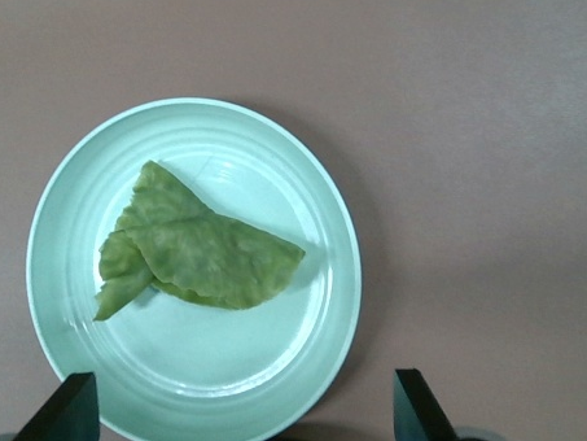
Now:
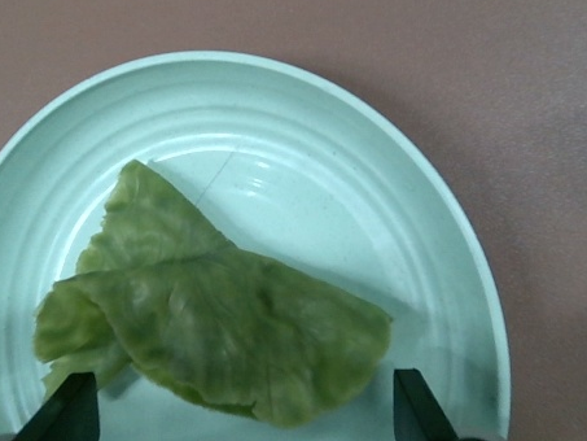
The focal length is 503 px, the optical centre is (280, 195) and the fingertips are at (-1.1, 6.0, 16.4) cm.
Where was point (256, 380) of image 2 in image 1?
[227, 284]
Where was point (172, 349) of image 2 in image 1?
[179, 269]
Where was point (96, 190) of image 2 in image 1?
[123, 179]
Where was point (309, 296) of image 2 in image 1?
[256, 239]
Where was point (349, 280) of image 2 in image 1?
[280, 231]
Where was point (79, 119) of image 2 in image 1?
[115, 135]
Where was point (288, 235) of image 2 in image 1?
[245, 205]
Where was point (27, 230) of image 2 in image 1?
[79, 205]
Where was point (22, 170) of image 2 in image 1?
[78, 167]
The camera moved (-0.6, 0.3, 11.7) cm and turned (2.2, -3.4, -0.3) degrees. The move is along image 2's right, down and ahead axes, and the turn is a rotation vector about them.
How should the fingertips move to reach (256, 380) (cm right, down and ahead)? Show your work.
In image 1: (227, 284)
Lens distortion: small
Corrected for the turn = (227, 284) rotated by (-2.2, 3.4, 0.3) degrees = (256, 303)
Disparity in y = 303 - 380 = -77 px
Pixels from centre = 303 - 195 = 108 px
Depth = (focal length × move down - pixels from centre × move ahead) / disparity = (503 × 0.3 - 108 × 11.7) / (-77) = (150.9 - 1263.6) / (-77) = -1112.7 / (-77) = 14.5 cm
Right of the camera = (x - centre x) × depth / focal length = (256 - 280) × 14.5 / 503 = -0.7 cm
Down from the camera = (y - centre y) × depth / focal length = (380 - 195) × 14.5 / 503 = 5.3 cm
From the fingertips = (right, down, depth) - fingertips = (-0.7, 5.3, 14.5) - (-1.1, 6.0, 16.4) = (0.4, -0.7, -1.9) cm
Between the fingers? yes
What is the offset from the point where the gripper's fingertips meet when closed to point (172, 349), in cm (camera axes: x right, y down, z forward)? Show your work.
In image 1: (179, 269)
Lens distortion: small
Corrected for the turn = (179, 269) rotated by (-2.2, 3.4, 0.3) degrees = (209, 288)
Disparity in y = 288 - 349 = -61 px
Pixels from centre = 288 - 195 = 93 px
Depth = (focal length × move down - pixels from centre × move ahead) / disparity = (503 × 0.3 - 93 × 11.7) / (-61) = (150.9 - 1088.1) / (-61) = -937.2 / (-61) = 15.4 cm
Right of the camera = (x - centre x) × depth / focal length = (172 - 280) × 15.4 / 503 = -3.3 cm
Down from the camera = (y - centre y) × depth / focal length = (349 - 195) × 15.4 / 503 = 4.7 cm
From the fingertips = (right, down, depth) - fingertips = (-3.3, 4.7, 15.4) - (-1.1, 6.0, 16.4) = (-2.2, -1.3, -1.0) cm
Between the fingers? maybe
